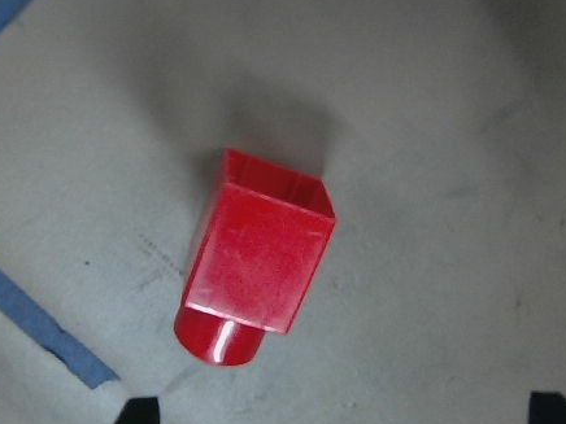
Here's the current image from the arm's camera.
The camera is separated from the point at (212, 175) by 18 cm.
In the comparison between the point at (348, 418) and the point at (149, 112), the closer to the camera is the point at (149, 112).
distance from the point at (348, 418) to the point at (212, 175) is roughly 10 cm
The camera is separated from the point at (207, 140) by 18 cm.
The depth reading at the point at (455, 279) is 20 cm.
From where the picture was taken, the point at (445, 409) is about 22 cm away.
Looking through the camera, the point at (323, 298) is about 20 cm away.
